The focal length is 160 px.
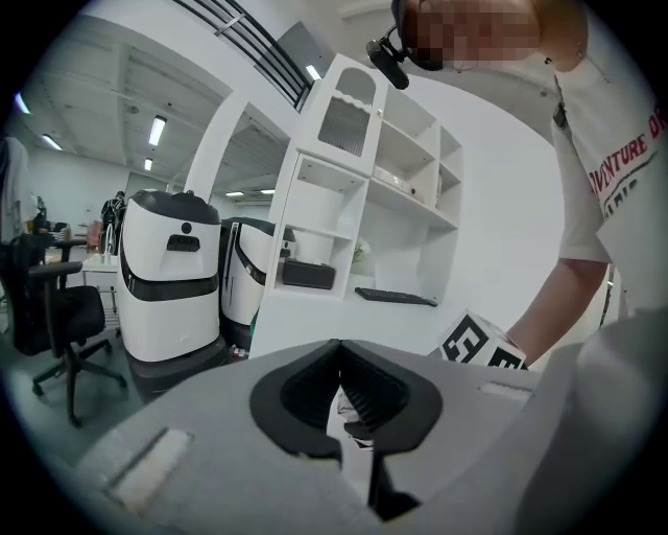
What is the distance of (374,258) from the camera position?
969mm

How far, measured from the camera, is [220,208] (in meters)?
5.131

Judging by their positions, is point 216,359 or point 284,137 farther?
point 284,137

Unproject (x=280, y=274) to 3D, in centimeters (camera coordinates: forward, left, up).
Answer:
(66.2, 24.4, -3.6)

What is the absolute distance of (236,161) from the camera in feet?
9.543

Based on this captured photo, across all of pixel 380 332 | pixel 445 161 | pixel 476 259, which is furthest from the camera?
pixel 445 161

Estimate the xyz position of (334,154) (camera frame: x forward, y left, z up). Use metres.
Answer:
(0.484, 0.007, 0.393)

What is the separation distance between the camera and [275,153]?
8.144ft

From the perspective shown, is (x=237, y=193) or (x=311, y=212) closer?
(x=311, y=212)

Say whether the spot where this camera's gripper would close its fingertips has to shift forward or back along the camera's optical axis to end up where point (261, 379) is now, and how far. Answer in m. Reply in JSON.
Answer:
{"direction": "back", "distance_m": 0.055}

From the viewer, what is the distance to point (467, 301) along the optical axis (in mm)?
722

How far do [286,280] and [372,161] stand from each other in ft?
1.875

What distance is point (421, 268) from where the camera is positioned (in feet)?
3.422

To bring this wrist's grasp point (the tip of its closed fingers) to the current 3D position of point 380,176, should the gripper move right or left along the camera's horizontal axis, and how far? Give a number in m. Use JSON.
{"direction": "right", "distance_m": 0.169}

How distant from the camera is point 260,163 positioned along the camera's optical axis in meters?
2.965

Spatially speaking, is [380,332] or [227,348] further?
[227,348]

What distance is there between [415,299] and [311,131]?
929 millimetres

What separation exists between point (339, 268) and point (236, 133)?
3.094 metres

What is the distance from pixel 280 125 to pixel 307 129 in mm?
1812

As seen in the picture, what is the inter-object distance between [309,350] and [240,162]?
4.407 meters

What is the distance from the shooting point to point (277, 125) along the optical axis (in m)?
1.509

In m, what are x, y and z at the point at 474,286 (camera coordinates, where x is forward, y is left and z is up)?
(0.702, -0.762, -0.115)

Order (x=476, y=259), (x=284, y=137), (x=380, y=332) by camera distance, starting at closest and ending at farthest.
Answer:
(x=380, y=332) < (x=476, y=259) < (x=284, y=137)

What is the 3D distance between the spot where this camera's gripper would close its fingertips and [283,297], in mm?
435

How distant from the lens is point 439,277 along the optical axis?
2.947 feet

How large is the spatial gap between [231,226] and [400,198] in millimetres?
1219

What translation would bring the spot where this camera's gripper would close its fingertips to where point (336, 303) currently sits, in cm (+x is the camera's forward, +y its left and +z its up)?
(45.5, 0.7, -8.4)
